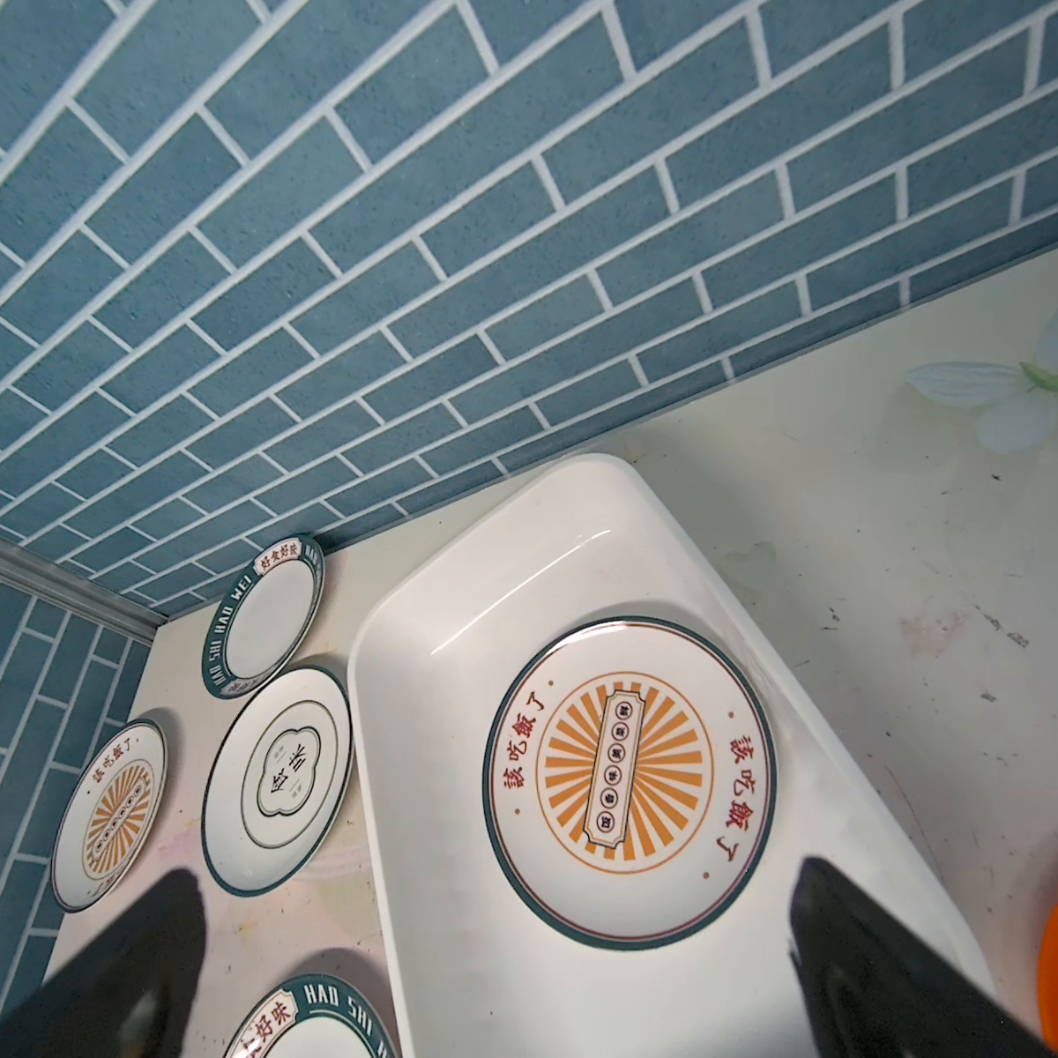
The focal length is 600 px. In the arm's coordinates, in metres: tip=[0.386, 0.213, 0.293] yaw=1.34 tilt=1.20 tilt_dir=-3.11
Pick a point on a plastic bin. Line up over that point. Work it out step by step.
Plastic bin: pixel (422, 696)
Going straight down, the gripper lands at: (806, 987)
Gap right in the picture ≈ -0.218 m
Gap up in the picture ≈ 0.181 m
Picture right, in the arm's axes = (cos(yaw), sin(yaw)) = (cos(1.34), sin(1.34)) = (0.229, 0.973)
Picture up, in the arm's axes = (-sin(yaw), cos(yaw)) = (-0.973, 0.229)
Move = gap right · picture right + gap up · picture up = -0.218 · (0.229, 0.973) + 0.181 · (-0.973, 0.229) = (-0.226, -0.171) m
Goal = tip + move = (0.386, 0.213) + (-0.226, -0.171) = (0.160, 0.042) m
Distance to move = √((-0.226)² + (-0.171)²) = 0.283 m
Lined up before the move (within 0.02 m)? 0.283 ≥ 0.02, so no
